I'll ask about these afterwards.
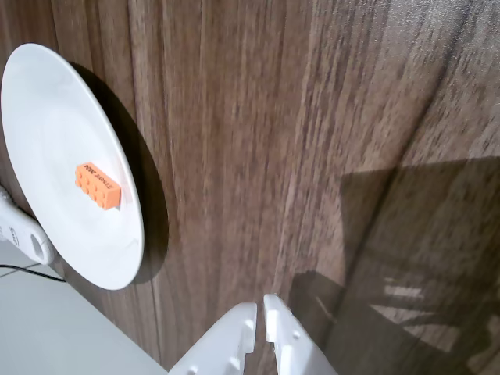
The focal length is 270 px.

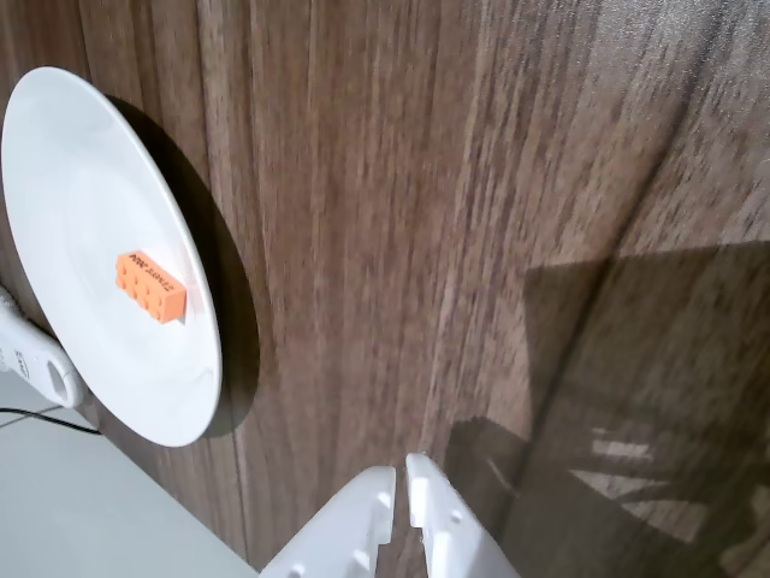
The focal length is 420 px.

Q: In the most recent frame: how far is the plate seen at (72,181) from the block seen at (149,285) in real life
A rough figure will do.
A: 9cm
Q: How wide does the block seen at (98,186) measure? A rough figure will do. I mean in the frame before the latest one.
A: 2cm
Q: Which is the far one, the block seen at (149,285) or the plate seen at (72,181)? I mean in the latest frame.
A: the plate
